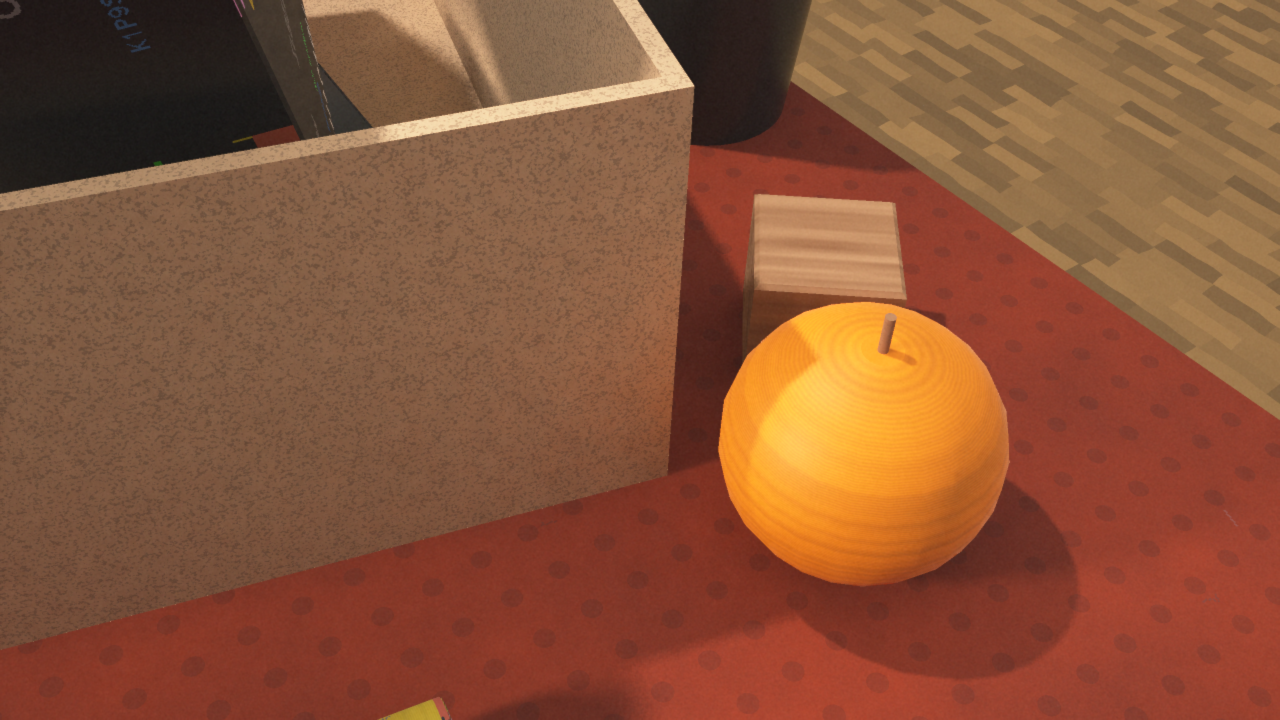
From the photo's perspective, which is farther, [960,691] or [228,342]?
[960,691]

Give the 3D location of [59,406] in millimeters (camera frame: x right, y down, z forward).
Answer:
(-113, 9, 248)

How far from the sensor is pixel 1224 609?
0.309 metres

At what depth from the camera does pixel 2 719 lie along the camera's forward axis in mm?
280

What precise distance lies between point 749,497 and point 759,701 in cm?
4.6

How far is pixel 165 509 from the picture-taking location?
27.8 cm

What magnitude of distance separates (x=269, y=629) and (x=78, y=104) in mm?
133

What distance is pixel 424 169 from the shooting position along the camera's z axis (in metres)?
0.239

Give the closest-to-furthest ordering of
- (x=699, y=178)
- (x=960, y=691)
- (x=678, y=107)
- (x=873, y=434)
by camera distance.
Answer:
(x=678, y=107) < (x=873, y=434) < (x=960, y=691) < (x=699, y=178)

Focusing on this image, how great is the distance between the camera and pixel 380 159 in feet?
0.767

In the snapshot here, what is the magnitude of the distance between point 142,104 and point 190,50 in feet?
0.051

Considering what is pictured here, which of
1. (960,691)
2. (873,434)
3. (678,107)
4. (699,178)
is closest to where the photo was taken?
(678,107)

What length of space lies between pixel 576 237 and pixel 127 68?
91mm

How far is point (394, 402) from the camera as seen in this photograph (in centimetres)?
27.9

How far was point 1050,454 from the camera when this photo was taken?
0.342 meters

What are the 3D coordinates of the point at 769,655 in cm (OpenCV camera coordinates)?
(3.0, 6.9, 29.6)

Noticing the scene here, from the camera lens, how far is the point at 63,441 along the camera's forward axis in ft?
0.836

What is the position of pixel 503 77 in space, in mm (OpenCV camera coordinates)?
(-42, -88, 395)

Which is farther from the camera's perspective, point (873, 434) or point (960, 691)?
point (960, 691)

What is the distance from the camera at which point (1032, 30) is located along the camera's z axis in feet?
6.422

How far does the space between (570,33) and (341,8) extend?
208 mm

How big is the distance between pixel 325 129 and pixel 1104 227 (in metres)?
1.502
